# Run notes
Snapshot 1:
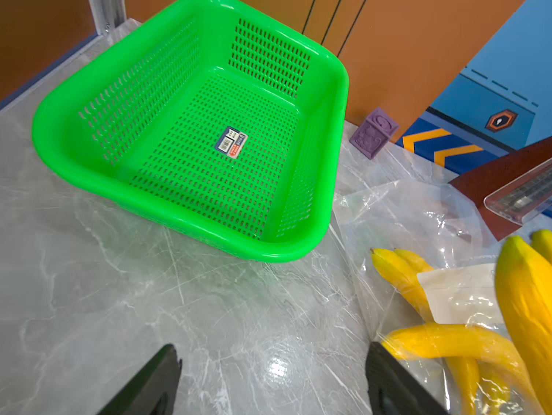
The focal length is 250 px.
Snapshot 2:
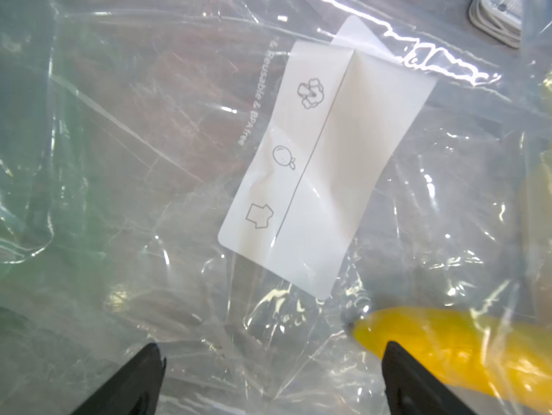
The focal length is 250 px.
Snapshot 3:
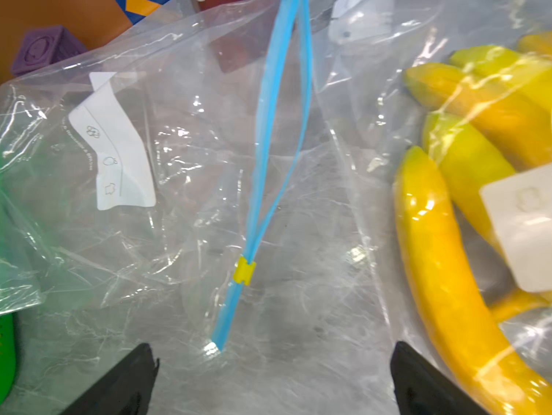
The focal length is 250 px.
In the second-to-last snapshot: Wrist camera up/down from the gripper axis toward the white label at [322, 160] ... up
